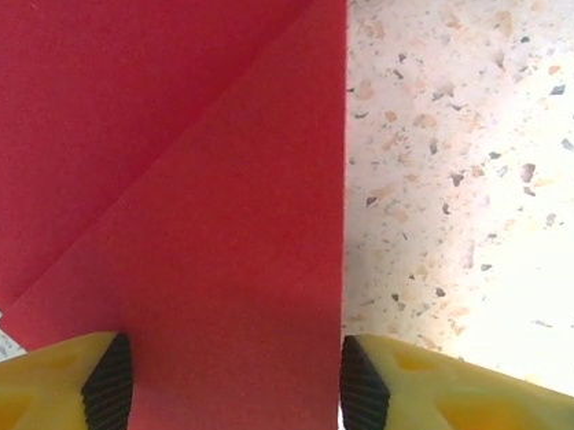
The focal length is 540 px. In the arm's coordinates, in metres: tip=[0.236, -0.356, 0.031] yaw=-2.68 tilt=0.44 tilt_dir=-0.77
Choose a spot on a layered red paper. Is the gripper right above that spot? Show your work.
Layered red paper: pixel (67, 41)
Spot straight below the gripper: (242, 341)
Gap right in the image ≈ -0.037 m
Gap up in the image ≈ 0.059 m
Image right, in the arm's axes = (cos(yaw), sin(yaw)) = (cos(-2.68), sin(-2.68)) = (-0.895, -0.445)
Image up, in the arm's axes = (-sin(yaw), cos(yaw)) = (0.445, -0.895)
Move = gap right × image right + gap up × image up = -0.037 × (-0.895, -0.445) + 0.059 × (0.445, -0.895) = (0.059, -0.036) m
Target = tip + move = (0.236, -0.356) + (0.059, -0.036) = (0.295, -0.392) m
Distance to move = √(0.059² + (-0.036)²) = 0.069 m
Lined up (within 0.02 m)? 0.069 ≥ 0.02, so no
